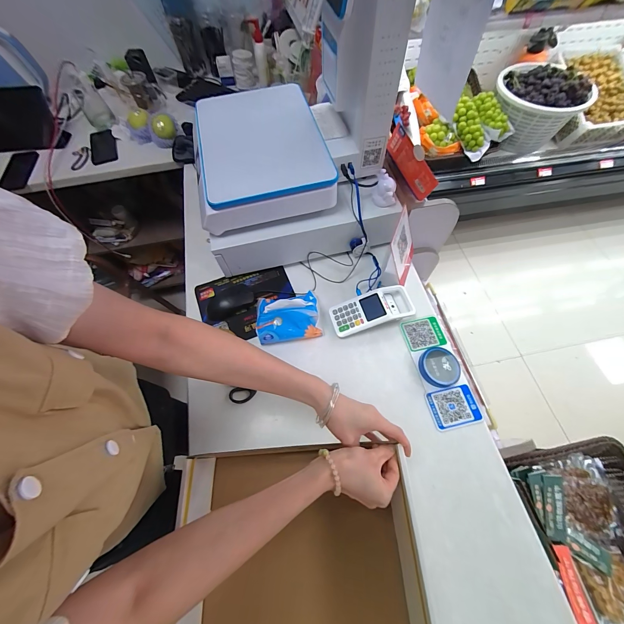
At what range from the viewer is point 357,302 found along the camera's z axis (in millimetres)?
596

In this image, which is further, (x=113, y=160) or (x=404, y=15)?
(x=113, y=160)

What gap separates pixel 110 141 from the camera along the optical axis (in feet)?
2.698

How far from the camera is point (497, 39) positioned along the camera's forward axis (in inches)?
45.40

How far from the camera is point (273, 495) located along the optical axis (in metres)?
0.333

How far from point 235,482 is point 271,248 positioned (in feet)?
1.467

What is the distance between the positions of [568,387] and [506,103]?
1.341 m

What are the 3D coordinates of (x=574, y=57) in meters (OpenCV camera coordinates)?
(1.142, -1.108, 1.221)

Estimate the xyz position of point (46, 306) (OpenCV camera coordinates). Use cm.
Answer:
(-20.1, -0.4, 21.3)

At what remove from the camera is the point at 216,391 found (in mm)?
538

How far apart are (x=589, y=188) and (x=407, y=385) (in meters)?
1.500

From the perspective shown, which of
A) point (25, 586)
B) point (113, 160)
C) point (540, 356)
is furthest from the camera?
point (540, 356)

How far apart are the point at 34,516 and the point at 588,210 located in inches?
87.23

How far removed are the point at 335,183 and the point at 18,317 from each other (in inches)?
18.87

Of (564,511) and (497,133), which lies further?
(497,133)

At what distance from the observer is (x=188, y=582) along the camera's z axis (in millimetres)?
270

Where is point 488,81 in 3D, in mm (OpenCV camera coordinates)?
(841, -1101, 1339)

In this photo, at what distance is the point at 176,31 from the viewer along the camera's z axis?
32.80 inches

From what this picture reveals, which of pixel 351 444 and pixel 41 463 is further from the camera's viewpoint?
pixel 351 444

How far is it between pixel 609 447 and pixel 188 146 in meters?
1.219

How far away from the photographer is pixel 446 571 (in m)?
0.421

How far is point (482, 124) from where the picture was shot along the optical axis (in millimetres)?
1125

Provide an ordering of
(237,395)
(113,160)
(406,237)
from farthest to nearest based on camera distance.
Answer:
(113,160), (406,237), (237,395)
